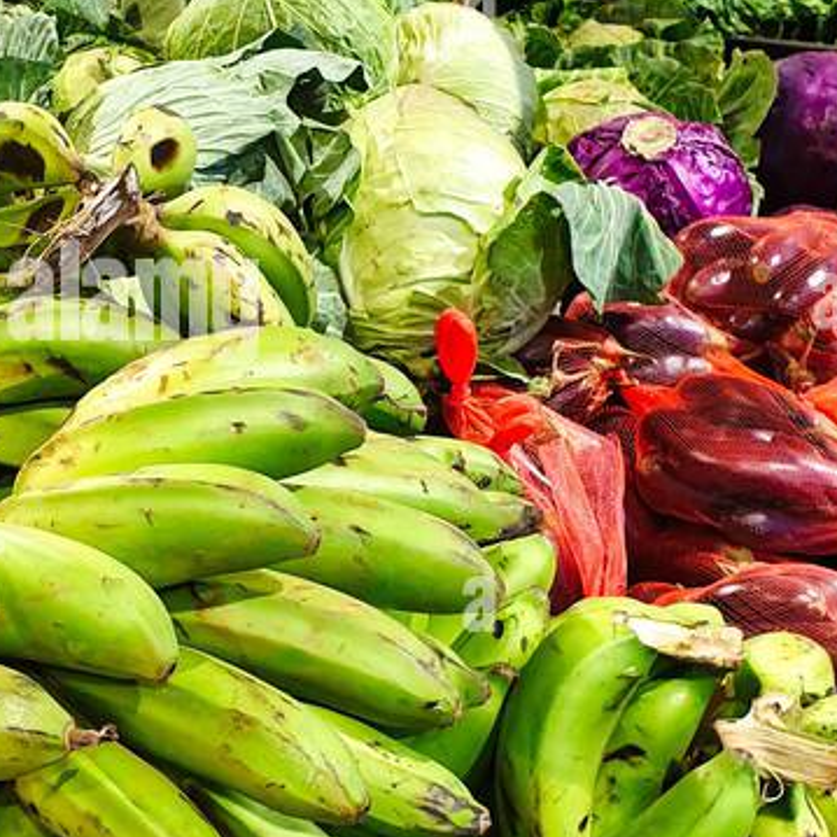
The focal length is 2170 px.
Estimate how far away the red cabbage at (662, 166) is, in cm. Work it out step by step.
Edge pixels: (603, 120), (745, 217)
Actual size: about 20.8 cm
Apparent size = sqrt((745 - 603)^2 + (217 - 120)^2) = 172 px
Depth = focal length * actual size / apparent size = 2170 * 20.8 / 172 = 262.4 cm
